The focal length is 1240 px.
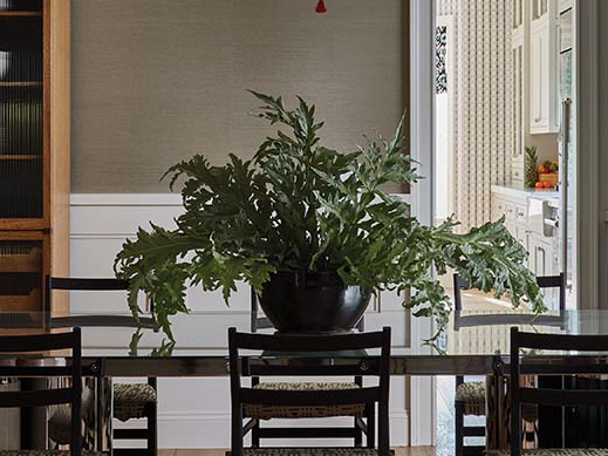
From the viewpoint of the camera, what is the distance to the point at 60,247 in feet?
17.1

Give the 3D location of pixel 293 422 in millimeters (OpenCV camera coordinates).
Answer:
(-45, 829, 5287)

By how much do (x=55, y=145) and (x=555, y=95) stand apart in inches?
208

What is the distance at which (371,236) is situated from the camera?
10.8ft

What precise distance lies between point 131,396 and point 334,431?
68cm

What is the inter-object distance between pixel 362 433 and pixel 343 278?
1184 millimetres

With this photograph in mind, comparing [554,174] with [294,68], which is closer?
[294,68]

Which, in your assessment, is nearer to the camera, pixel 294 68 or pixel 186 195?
pixel 186 195

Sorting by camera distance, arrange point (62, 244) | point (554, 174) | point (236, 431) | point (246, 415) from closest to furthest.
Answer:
point (236, 431), point (246, 415), point (62, 244), point (554, 174)

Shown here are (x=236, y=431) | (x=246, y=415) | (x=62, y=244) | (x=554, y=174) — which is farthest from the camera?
(x=554, y=174)

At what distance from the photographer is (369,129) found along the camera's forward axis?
5464mm

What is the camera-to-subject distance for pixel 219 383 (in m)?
5.49

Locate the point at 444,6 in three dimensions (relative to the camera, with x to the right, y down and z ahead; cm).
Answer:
(134, -211, 1172)

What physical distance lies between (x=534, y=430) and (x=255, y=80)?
8.02 ft

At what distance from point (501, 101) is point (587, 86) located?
478 cm

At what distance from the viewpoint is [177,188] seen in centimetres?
548

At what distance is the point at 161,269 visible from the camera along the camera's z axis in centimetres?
326

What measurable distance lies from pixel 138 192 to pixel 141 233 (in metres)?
2.12

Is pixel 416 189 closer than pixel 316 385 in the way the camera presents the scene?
No

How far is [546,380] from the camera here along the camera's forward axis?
348 cm

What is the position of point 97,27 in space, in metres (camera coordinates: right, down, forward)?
(-0.90, -0.88, 5.41)

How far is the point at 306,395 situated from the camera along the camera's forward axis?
2.90 m

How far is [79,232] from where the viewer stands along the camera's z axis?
542cm
